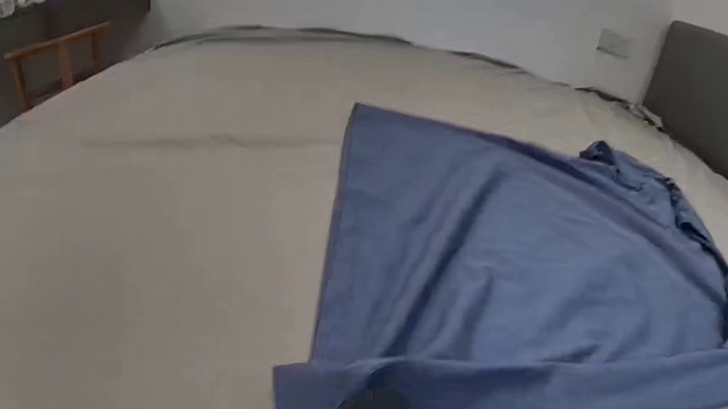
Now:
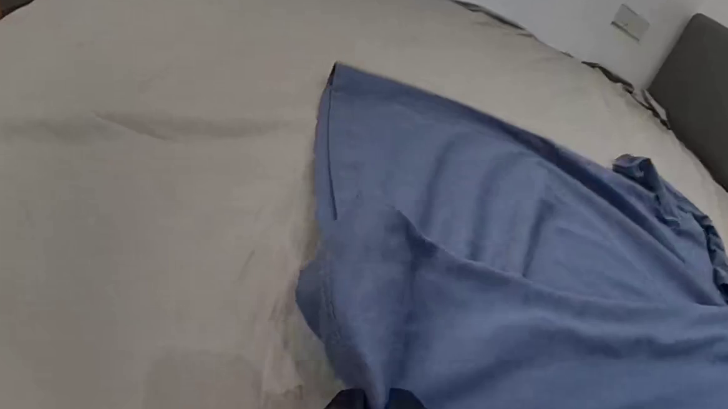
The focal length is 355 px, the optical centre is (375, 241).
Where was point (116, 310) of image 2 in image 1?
[238, 216]
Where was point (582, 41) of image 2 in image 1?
[574, 69]
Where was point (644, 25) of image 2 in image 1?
[628, 44]
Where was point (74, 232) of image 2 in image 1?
[206, 186]
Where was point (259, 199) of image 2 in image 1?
[317, 171]
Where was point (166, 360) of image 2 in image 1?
[269, 234]
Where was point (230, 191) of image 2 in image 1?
[300, 168]
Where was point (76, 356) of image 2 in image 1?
[213, 235]
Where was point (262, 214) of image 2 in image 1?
[320, 177]
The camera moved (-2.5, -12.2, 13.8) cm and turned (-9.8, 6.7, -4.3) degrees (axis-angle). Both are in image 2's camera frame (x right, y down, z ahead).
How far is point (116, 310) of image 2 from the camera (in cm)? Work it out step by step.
Match in image 1: (238, 216)
Lens distortion: too large to triangulate
Depth by eye ≈ 14.8 cm
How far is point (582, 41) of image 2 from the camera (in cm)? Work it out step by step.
Match in image 1: (574, 69)
Lens distortion: too large to triangulate
Depth by eye ≈ 109.7 cm
